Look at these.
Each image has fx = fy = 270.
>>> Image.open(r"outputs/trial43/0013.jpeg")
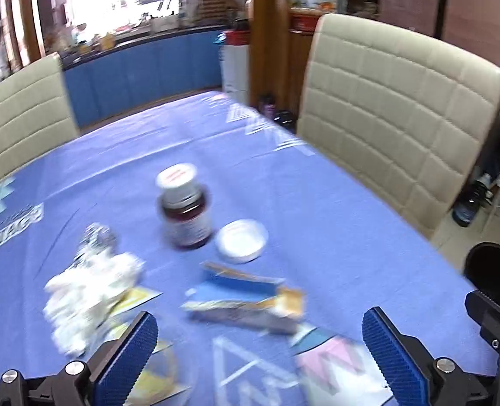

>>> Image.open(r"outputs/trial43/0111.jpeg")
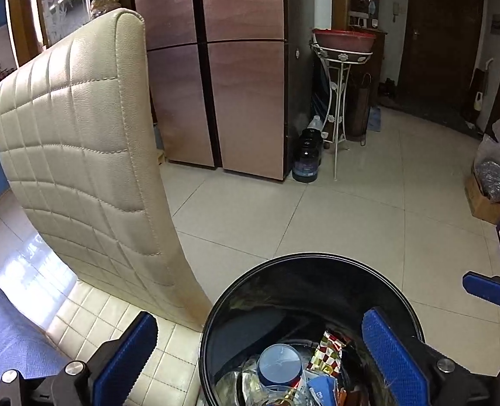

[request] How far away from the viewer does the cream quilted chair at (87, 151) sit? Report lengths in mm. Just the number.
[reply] 229
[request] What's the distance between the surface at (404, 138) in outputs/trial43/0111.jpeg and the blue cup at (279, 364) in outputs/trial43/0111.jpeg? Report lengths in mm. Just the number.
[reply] 2320
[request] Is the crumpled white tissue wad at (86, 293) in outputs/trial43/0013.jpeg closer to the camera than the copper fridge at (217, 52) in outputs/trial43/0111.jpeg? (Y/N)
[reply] Y
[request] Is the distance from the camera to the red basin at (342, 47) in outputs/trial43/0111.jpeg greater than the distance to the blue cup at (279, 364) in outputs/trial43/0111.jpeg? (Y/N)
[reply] Y
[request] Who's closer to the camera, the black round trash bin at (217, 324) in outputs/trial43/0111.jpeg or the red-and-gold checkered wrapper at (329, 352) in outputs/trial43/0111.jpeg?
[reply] black round trash bin
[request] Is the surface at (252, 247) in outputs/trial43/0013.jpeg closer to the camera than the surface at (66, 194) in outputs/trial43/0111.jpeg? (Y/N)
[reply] Y
